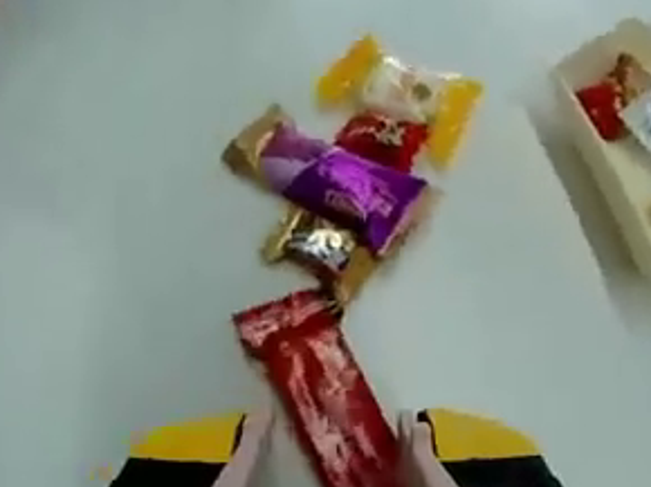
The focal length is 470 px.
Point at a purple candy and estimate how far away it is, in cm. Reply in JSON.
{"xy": [319, 176], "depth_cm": 18.9}
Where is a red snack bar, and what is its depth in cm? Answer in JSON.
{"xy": [344, 434], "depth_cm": 13.6}
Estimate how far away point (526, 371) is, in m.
0.159
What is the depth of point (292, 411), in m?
0.143
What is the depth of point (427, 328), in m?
0.169
